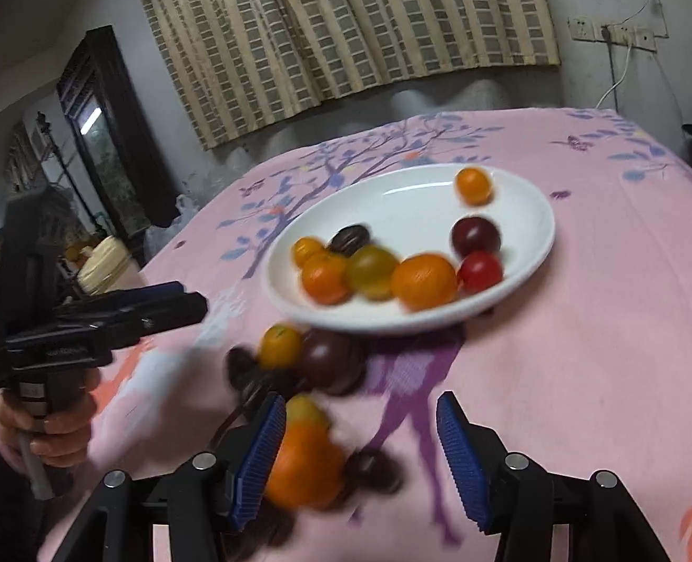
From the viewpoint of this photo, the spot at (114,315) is 13.3cm away.
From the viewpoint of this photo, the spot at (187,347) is 30.2cm away.
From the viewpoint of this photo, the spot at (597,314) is 16.2cm away.
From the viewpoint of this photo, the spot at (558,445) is 11.7cm away.
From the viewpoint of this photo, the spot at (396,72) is 92.3cm away.
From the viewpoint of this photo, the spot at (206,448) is 19.4cm away.
